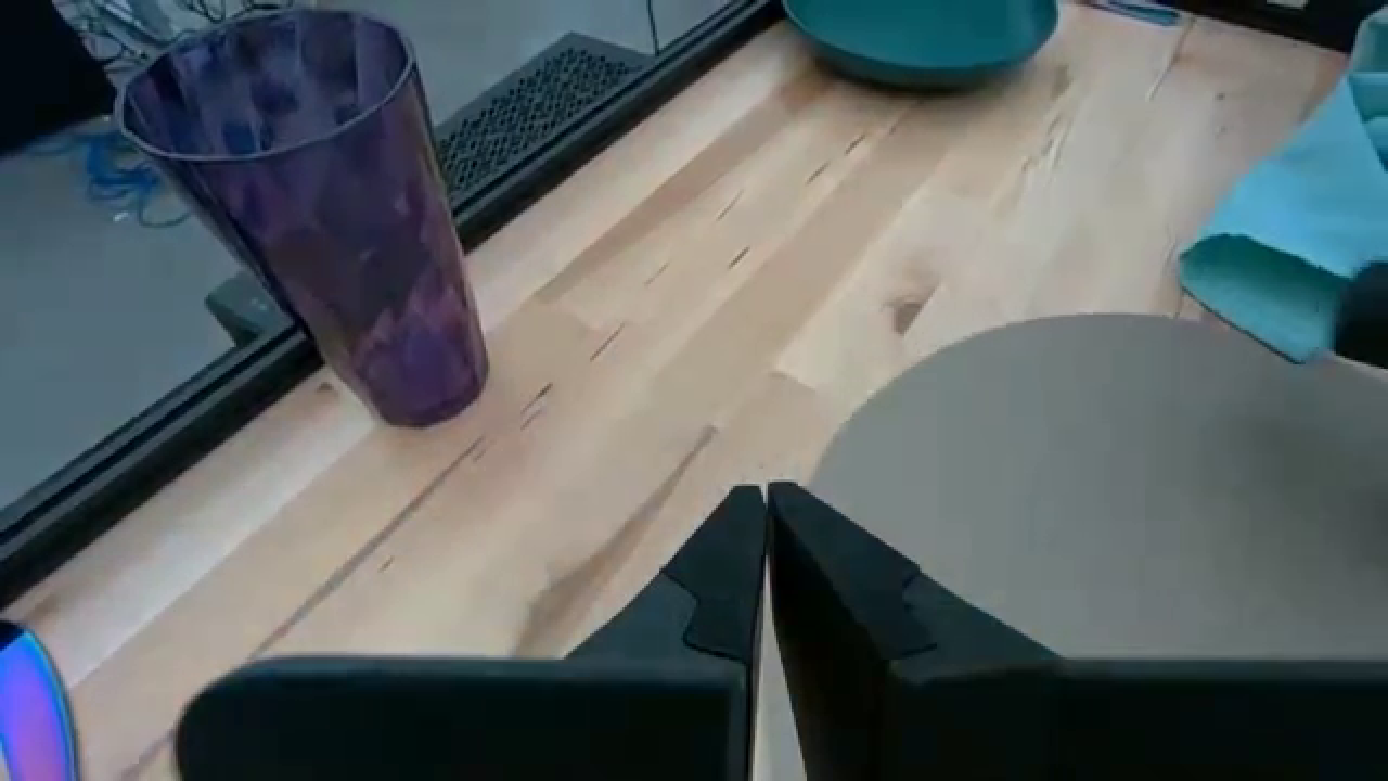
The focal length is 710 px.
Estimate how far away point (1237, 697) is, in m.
0.034
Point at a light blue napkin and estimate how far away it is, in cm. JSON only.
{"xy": [1293, 235], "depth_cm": 36.7}
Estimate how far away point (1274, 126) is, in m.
0.465
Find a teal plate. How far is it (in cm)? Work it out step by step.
Position in the image: (914, 44)
Endpoints: (812, 44), (1042, 44)
Size in the image = 1042 - 812 = 230 px
Real size ~ 16.1 cm
Depth = focal length * real size / size in the image = 710 * 16.1 / 230 = 49.7 cm
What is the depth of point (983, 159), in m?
0.448
